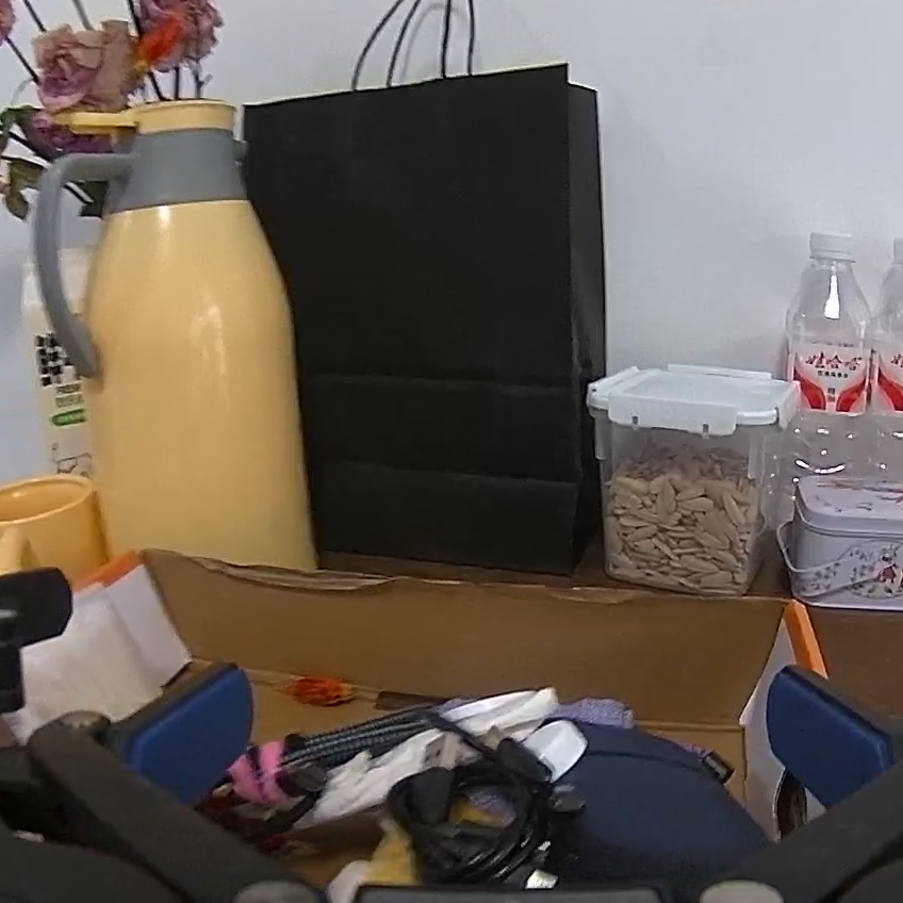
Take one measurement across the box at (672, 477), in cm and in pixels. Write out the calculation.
Actual size ≈ 10.5 cm
Edges: (601, 470), (769, 487)
Size in pixels = √((769 − 601)² + (487 − 470)²) = 169 px
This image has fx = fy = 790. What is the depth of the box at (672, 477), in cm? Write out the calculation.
Depth = focal length × actual size / size in pixels = 790 × 10.5 / 169 = 49.1 cm
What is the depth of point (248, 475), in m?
0.45
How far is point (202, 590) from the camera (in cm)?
38.5
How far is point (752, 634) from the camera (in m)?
0.33
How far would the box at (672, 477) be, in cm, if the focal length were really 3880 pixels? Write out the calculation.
Depth = focal length × actual size / size in pixels = 3880 × 10.5 / 169 = 241.1 cm
